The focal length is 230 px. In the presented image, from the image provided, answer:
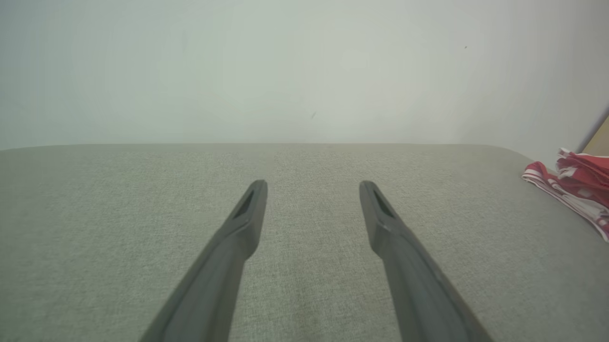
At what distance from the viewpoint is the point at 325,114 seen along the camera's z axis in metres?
0.574

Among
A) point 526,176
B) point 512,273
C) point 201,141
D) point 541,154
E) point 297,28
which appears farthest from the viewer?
point 541,154

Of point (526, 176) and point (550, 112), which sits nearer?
point (526, 176)

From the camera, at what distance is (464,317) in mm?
52

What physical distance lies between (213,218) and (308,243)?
92 millimetres

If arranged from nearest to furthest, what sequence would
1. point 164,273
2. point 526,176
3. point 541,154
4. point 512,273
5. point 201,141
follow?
point 164,273
point 512,273
point 526,176
point 201,141
point 541,154

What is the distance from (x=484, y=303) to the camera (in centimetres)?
17.8

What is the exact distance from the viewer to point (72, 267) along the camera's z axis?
0.524 ft

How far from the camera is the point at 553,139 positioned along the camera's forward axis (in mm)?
865

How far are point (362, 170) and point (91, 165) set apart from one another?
349 mm

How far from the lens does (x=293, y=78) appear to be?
510mm

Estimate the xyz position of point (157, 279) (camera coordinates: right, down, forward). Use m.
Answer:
(-0.105, 0.072, 0.161)

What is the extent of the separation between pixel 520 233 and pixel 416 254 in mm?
280

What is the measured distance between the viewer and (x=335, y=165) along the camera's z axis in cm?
33.3

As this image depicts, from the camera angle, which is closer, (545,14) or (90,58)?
(90,58)

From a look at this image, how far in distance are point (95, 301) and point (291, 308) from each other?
0.130 metres

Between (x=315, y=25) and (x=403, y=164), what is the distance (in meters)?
0.338

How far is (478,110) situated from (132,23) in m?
0.895

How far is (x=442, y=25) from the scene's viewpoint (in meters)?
0.529

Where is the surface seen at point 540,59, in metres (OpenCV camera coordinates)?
(0.714, -0.362, 0.651)

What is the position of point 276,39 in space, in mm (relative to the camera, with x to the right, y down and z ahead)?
(-56, -284, 461)

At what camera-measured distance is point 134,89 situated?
1.447ft

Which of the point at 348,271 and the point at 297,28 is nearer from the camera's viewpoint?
the point at 348,271
